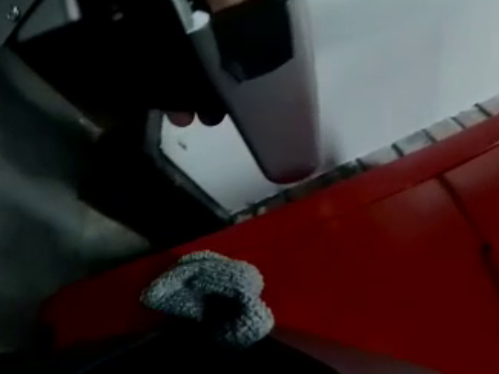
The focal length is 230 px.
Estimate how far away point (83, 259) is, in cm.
29.4
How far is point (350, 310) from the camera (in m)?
0.085
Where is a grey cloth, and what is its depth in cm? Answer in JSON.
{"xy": [209, 295], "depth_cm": 9.9}
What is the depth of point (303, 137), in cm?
7.9
